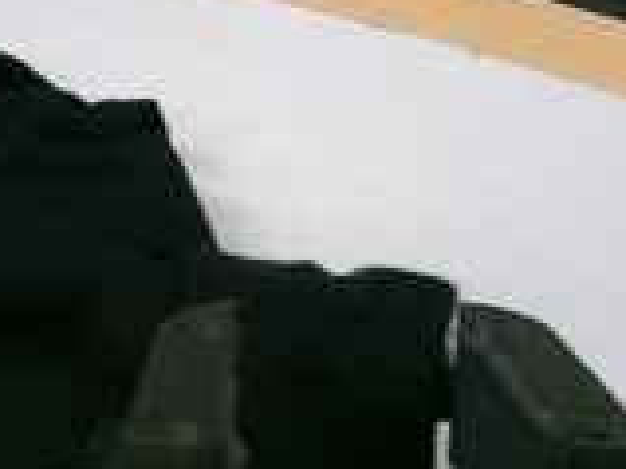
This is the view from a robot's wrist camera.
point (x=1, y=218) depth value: 209 mm
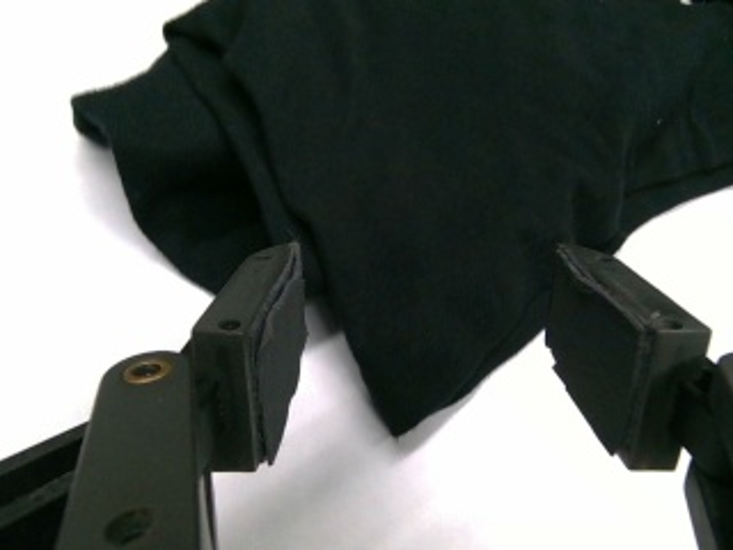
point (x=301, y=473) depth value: 122 mm
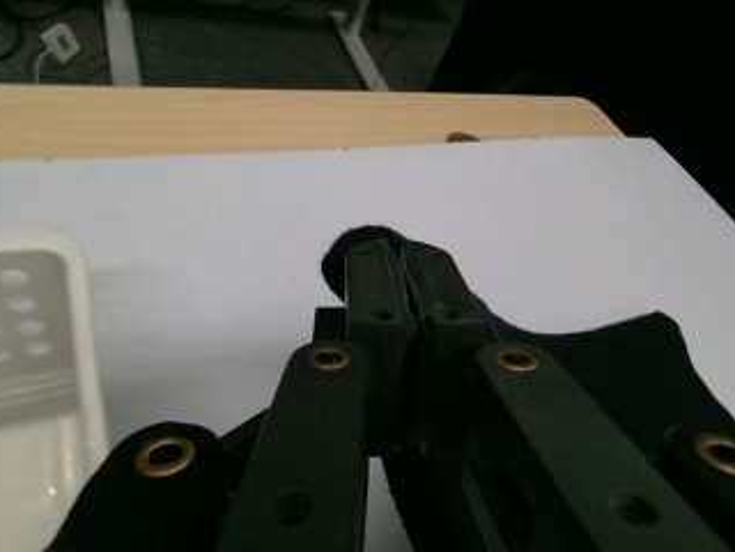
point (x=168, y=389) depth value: 237 mm
